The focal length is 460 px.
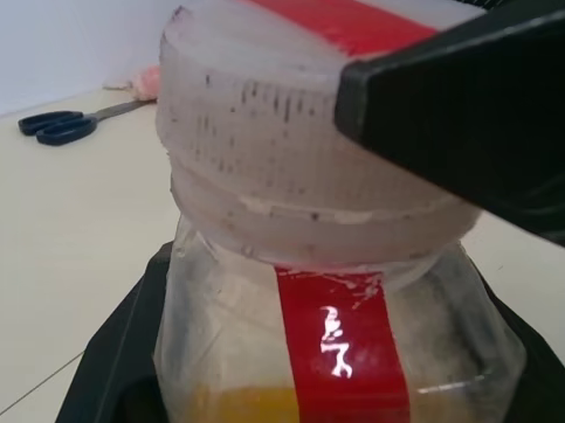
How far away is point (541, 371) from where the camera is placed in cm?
6.4

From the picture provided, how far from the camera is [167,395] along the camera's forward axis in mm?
60

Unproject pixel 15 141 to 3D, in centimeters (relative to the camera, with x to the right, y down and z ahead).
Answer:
(-30.6, -8.0, 51.3)

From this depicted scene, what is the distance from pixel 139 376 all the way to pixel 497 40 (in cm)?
5.5

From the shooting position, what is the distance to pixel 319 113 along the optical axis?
2.31 inches

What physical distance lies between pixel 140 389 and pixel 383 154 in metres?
0.042

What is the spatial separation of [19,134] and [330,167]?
0.572 metres

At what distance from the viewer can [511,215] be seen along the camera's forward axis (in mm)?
57

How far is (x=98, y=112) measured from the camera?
0.601 m

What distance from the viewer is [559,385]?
6.3 cm

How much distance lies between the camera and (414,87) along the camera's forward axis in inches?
2.00

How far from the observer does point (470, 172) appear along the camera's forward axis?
55 mm

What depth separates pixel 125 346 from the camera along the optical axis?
0.062 m

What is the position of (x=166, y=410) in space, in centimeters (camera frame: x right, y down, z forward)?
(-1.5, 2.7, 6.1)

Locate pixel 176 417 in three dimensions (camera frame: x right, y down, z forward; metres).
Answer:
(-0.014, 0.027, 0.061)
